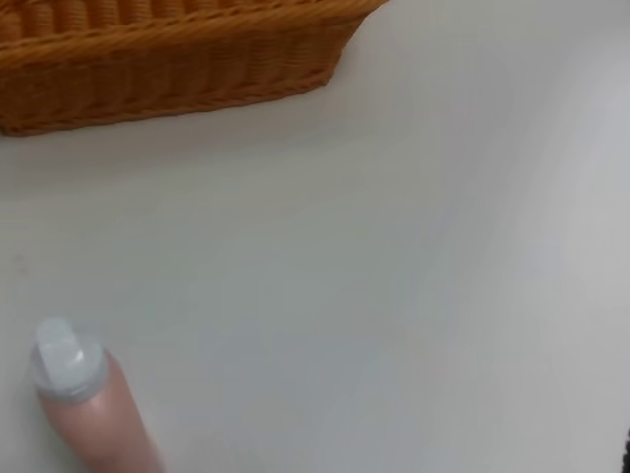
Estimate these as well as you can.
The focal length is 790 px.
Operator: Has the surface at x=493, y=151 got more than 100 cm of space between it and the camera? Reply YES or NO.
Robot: NO.
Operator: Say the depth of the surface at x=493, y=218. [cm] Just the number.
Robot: 46.8
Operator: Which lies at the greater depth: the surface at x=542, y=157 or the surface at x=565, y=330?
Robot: surface at x=542, y=157
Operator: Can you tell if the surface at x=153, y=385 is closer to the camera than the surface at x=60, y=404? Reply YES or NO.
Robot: NO.
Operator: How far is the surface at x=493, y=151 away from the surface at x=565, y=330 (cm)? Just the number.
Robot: 12.9
